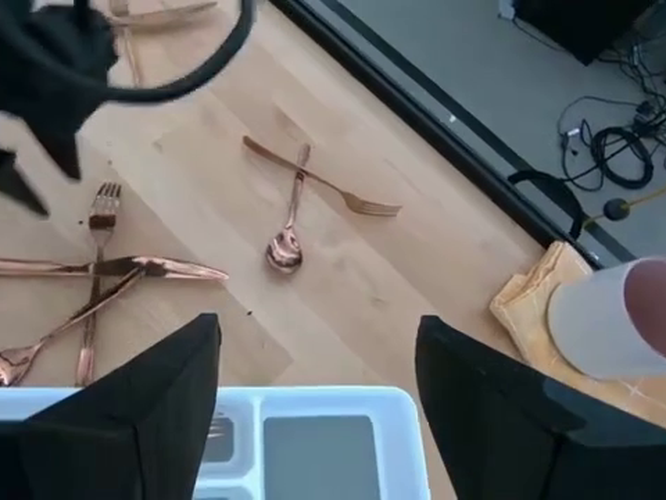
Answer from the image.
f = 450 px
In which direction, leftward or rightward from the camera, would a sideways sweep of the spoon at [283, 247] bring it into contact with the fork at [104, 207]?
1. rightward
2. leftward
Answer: 2
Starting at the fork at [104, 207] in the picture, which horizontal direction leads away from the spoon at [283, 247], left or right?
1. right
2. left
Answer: 2
